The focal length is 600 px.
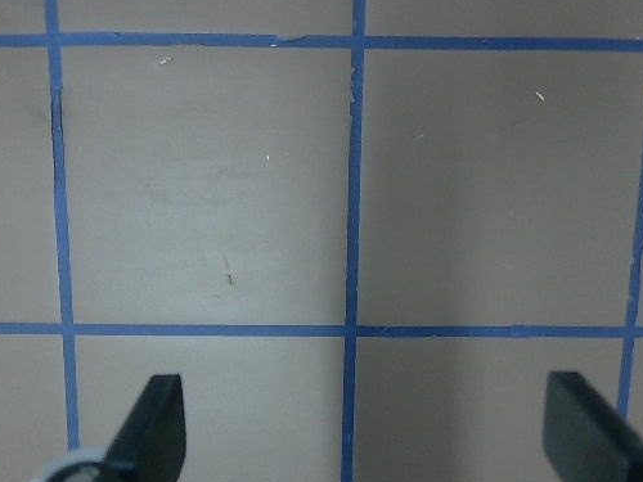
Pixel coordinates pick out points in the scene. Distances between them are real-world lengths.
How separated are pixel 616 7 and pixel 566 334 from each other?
10.58 inches

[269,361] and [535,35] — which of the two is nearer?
[535,35]

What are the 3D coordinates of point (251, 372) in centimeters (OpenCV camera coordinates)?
(-6.0, 11.3, 51.8)

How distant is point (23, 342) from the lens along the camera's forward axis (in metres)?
0.512

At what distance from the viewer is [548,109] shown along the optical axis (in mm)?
483

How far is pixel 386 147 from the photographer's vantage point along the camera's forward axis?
0.486 meters

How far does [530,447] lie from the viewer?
53.2 cm

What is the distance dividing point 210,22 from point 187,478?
389 mm

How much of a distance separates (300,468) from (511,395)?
0.642ft

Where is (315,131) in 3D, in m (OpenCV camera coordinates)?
(-0.005, -0.088, 0.484)

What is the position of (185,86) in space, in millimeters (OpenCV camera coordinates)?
(-108, -123, 477)

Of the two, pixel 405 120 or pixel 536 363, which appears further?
pixel 536 363

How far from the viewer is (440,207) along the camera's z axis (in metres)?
0.495

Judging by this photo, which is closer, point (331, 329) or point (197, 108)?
point (197, 108)

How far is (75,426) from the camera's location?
52.5 cm

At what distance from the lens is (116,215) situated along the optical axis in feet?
1.620

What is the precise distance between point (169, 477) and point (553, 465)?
0.087m

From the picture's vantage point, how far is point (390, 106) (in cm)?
48.1

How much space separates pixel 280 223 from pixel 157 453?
0.378 metres

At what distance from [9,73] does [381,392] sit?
40.1cm

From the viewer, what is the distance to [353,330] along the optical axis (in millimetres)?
512
